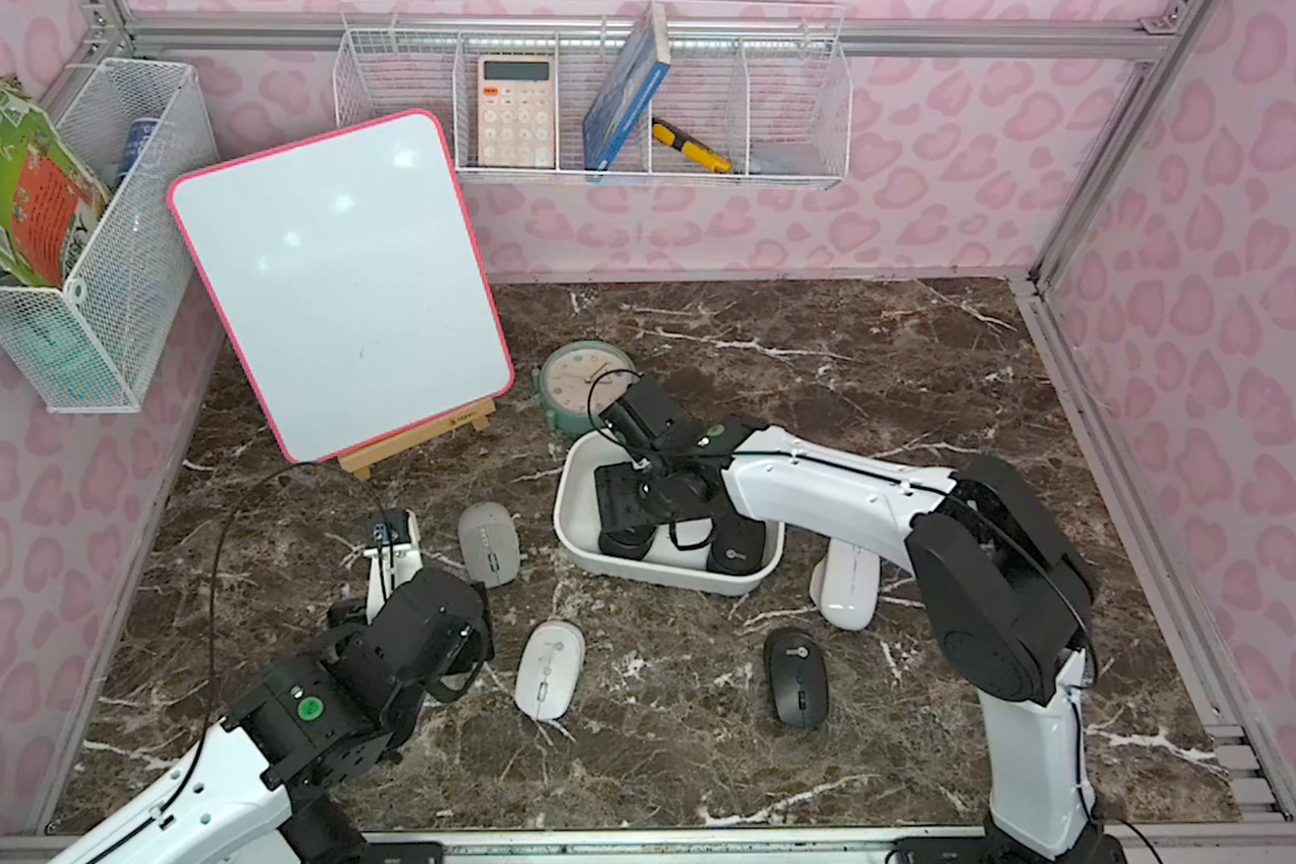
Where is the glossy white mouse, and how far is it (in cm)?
(847, 597), 90.2 cm
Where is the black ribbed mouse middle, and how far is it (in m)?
(797, 664), 0.855 m
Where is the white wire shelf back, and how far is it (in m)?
(562, 87), 1.012 m
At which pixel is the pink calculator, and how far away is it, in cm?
(516, 97), 96.5 cm
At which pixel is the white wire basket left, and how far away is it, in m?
(93, 345), 0.747 m
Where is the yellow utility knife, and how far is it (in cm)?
(705, 158), 99.5 cm
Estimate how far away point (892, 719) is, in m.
0.843
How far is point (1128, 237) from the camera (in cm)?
109.9
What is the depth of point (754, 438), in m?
0.688
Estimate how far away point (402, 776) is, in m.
0.812
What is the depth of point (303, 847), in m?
0.642
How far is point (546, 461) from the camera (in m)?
1.038
